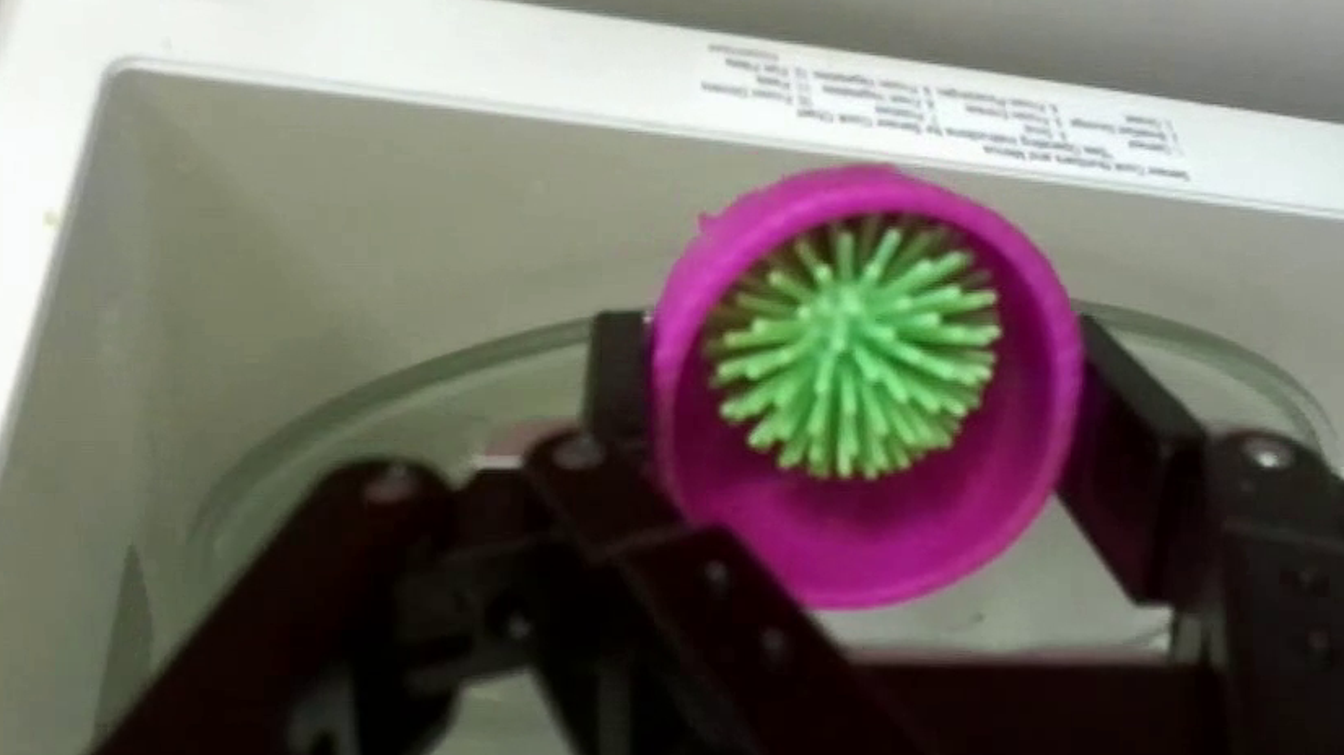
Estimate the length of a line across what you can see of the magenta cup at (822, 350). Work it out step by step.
Actual size ≈ 5.8 cm
Edge pixels: (687, 248), (1038, 513)
Apparent size = sqrt((1038 - 687)^2 + (513 - 248)^2) = 440 px
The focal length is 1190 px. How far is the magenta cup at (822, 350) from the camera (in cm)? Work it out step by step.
Depth = focal length * actual size / apparent size = 1190 * 5.8 / 440 = 15.7 cm
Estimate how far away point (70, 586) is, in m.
0.26
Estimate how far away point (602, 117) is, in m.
0.25
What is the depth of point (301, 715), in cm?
8.7
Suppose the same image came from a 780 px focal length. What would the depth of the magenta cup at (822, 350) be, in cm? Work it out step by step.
Depth = focal length * actual size / apparent size = 780 * 5.8 / 440 = 10.3 cm
